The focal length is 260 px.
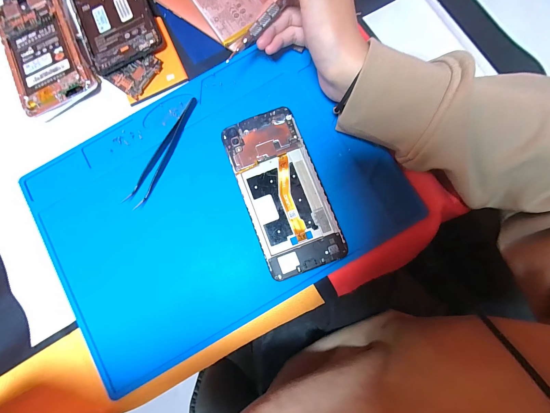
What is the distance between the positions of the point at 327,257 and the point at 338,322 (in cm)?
22.7

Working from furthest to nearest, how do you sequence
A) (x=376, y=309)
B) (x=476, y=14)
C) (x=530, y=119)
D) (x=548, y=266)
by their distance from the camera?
(x=376, y=309)
(x=476, y=14)
(x=548, y=266)
(x=530, y=119)

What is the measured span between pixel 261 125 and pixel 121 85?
148 millimetres

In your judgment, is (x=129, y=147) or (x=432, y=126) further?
(x=129, y=147)

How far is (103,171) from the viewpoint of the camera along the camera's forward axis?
0.841ft

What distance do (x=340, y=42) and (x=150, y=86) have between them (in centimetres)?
18.7

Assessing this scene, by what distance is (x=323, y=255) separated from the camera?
0.737 ft

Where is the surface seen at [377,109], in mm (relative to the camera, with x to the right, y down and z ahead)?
(78, -74, 199)

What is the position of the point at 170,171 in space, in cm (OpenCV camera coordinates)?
(-10.2, -3.5, 25.3)

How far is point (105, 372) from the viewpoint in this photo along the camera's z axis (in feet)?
0.746

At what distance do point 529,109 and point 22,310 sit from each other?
17.96 inches

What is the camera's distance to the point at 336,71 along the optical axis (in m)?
0.198

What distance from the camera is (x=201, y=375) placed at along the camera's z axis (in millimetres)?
516

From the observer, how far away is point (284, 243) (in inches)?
9.13

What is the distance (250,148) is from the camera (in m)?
0.242

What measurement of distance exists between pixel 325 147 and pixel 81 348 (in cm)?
28.7

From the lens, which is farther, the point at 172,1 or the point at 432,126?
the point at 172,1

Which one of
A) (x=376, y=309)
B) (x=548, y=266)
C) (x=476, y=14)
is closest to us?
(x=548, y=266)

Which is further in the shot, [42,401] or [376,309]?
[376,309]

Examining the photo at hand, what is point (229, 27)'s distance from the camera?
25.8 centimetres

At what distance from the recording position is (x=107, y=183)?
0.839 ft

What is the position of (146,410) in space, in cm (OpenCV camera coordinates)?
(-50.3, 79.4, 100.9)

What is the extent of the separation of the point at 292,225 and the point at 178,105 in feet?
0.540
